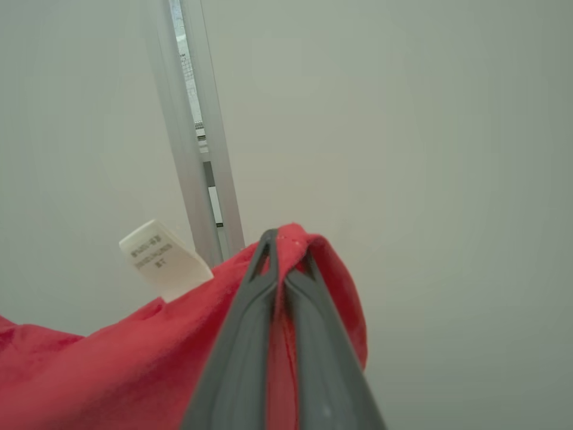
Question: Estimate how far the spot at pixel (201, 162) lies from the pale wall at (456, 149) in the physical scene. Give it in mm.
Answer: about 356mm

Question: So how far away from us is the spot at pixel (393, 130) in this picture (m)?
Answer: about 0.399m

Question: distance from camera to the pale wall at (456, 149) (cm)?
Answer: about 39.4cm

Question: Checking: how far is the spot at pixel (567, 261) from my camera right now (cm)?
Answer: about 40.8cm

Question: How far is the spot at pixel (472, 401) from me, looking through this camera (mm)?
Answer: about 475mm

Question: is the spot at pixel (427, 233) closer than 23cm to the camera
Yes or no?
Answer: no

